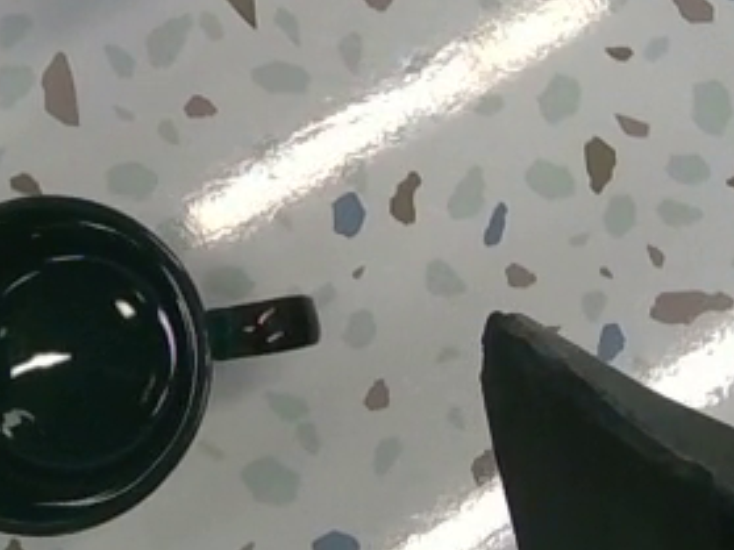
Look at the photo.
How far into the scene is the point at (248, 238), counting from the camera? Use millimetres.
The camera is 363 millimetres from the point at (248, 238).

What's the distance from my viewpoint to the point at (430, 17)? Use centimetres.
The depth is 38.1 centimetres.

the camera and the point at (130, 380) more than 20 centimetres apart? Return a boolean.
true

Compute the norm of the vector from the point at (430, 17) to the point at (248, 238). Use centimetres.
The distance is about 10.7 centimetres.

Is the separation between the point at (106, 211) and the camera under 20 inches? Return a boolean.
true

